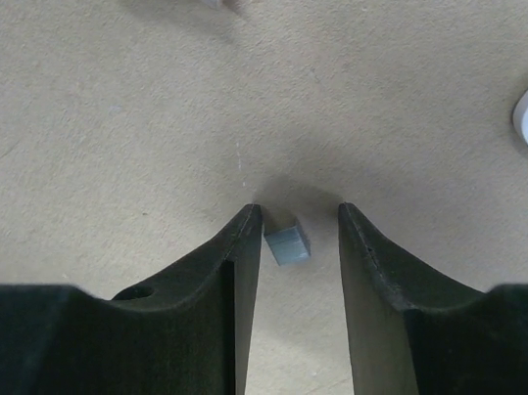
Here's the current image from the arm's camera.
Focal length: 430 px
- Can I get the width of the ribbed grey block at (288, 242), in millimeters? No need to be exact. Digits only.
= 13
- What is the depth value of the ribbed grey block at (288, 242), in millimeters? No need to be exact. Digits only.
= 153
